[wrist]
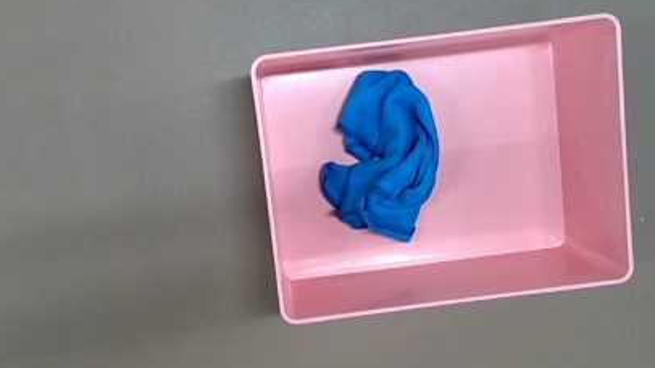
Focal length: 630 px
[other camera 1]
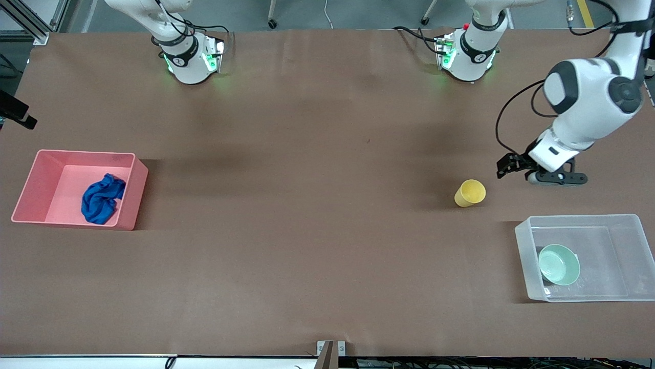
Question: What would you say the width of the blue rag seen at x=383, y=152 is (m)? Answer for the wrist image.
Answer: 0.095 meters.

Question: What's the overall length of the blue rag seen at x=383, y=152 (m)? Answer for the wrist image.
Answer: 0.157 meters.

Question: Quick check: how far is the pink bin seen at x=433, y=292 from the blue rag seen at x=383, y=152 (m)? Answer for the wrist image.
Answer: 0.142 meters.

